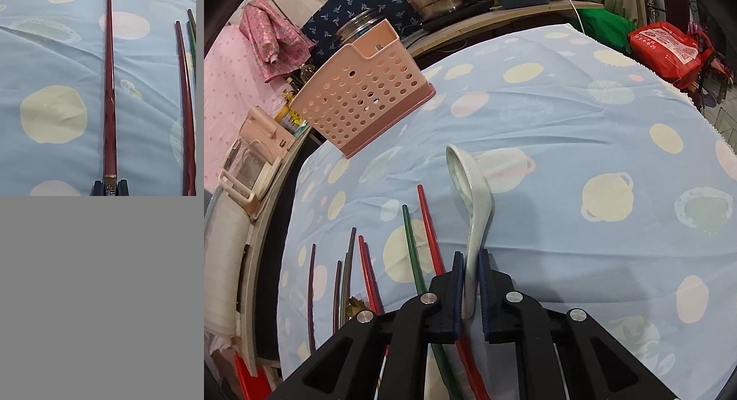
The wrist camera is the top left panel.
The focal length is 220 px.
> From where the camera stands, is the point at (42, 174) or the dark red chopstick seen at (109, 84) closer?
The point at (42, 174), it seems.
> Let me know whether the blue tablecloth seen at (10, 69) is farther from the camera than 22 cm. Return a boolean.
False
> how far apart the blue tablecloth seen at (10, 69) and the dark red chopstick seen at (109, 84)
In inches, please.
It's about 3.2 in.
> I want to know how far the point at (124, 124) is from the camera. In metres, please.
Close to 0.143 m.
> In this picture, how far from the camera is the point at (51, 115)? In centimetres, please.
Around 14.6 cm.
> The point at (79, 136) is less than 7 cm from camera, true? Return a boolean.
False
